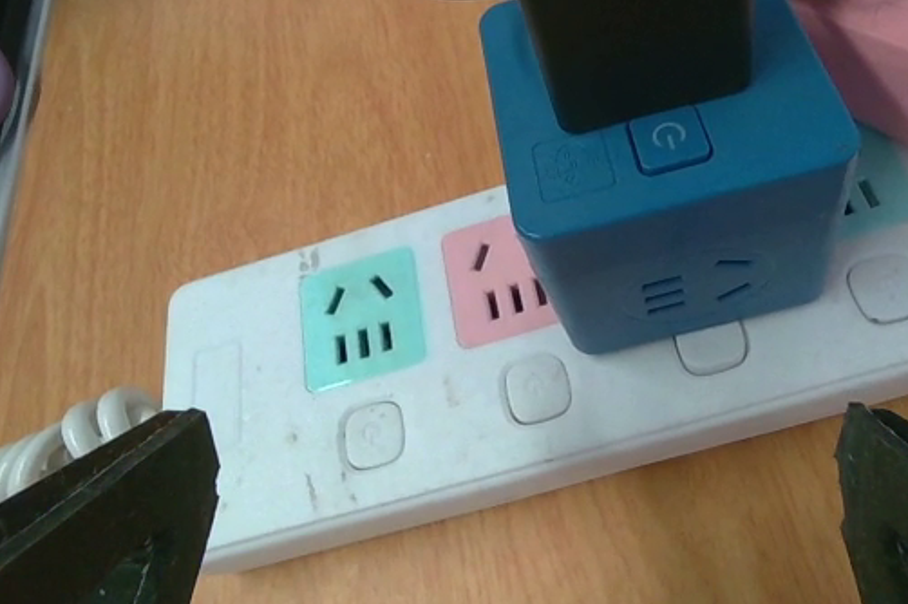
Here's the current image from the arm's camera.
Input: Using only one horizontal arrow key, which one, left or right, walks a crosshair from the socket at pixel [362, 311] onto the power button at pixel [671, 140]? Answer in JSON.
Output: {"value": "right"}
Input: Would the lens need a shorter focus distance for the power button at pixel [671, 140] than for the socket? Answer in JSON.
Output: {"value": "yes"}
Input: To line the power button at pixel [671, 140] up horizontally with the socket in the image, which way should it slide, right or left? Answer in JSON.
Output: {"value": "left"}
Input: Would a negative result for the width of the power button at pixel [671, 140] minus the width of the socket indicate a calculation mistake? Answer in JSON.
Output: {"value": "no"}
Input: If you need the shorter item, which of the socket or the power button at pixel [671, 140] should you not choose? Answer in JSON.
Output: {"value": "the socket"}
